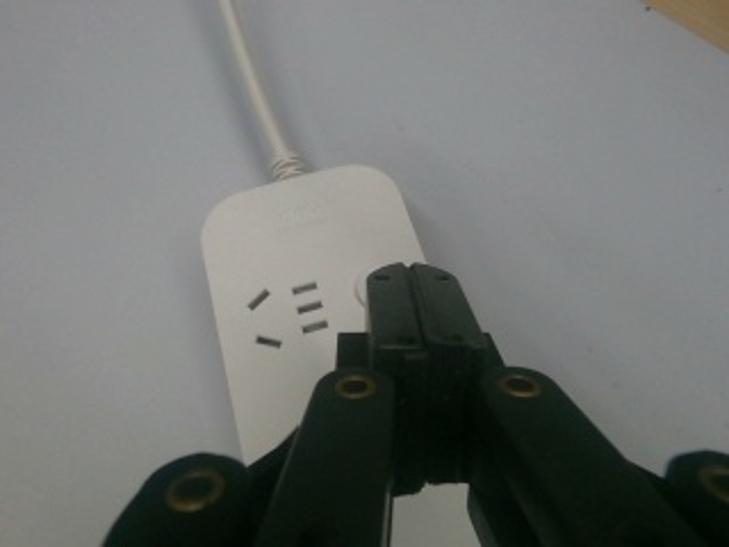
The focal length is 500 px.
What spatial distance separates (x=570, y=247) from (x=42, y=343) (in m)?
0.199

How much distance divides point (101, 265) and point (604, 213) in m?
0.197

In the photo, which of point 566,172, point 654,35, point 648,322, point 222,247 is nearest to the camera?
point 222,247

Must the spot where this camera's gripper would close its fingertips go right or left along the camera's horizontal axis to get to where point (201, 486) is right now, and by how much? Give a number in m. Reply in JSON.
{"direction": "left", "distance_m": 0.025}

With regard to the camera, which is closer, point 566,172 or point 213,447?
point 213,447

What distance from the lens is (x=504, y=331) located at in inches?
7.02

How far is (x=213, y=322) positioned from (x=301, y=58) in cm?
12.8

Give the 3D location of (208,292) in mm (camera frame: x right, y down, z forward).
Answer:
(-58, 7, 183)

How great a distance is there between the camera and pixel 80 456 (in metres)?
0.161

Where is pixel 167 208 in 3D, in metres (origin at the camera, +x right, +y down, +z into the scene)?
(-0.079, -0.026, 0.196)

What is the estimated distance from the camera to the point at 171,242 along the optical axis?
0.190 m

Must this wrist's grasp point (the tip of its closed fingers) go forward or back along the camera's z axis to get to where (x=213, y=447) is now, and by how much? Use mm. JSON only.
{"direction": "forward", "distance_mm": 50}

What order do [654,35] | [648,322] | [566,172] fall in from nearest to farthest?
[648,322] < [566,172] < [654,35]

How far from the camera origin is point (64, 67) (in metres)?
0.222

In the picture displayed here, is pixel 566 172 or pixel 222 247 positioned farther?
pixel 566 172

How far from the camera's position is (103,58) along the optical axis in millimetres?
225

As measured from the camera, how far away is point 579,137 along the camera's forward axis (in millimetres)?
210

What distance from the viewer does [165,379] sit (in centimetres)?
17.1

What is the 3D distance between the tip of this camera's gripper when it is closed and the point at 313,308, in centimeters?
4.2

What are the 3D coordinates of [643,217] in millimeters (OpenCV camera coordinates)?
(110, -22, 196)

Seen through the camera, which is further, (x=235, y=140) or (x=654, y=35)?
(x=654, y=35)

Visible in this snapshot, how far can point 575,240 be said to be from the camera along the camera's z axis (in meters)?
0.192

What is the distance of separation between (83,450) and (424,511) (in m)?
0.118

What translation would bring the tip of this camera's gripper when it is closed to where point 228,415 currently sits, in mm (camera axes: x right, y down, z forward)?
(-53, 42, 54)

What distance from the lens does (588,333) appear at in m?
0.178

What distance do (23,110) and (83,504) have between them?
0.168m

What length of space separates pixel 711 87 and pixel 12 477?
0.314m
